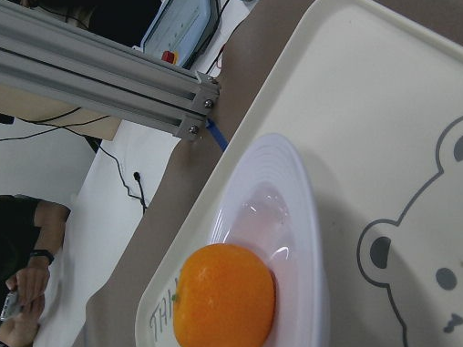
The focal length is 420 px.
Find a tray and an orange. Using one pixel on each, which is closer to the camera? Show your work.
Tray: at (414, 133), depth ≈ 22.7 cm
Orange: at (225, 289), depth ≈ 18.3 cm
Depths: 18.3 < 22.7
Answer: orange
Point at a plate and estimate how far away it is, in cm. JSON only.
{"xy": [265, 215], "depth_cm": 21.8}
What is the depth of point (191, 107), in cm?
42.5
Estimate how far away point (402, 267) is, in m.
0.213
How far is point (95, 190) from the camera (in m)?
1.147
